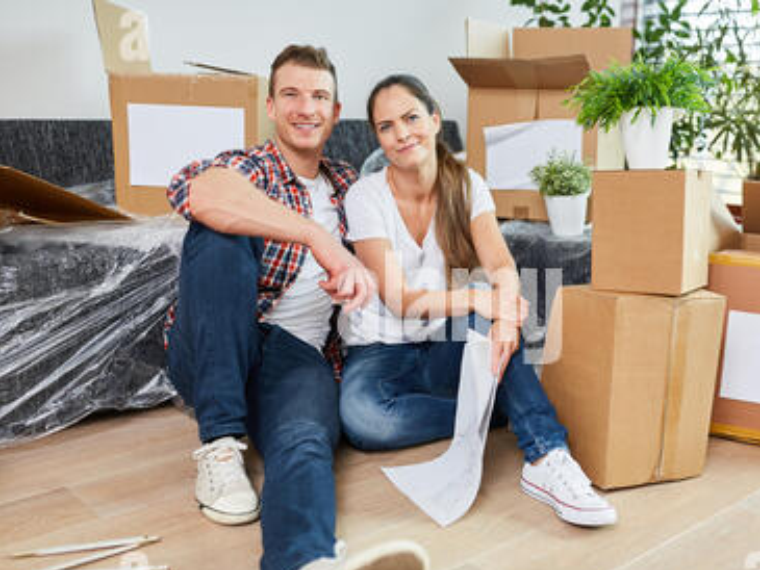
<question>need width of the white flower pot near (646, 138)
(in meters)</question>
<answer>0.11 m</answer>
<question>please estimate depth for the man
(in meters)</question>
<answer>2.58 m</answer>
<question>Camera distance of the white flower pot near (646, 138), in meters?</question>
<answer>2.52 m</answer>
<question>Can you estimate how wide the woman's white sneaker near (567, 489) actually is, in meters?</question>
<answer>0.10 m</answer>
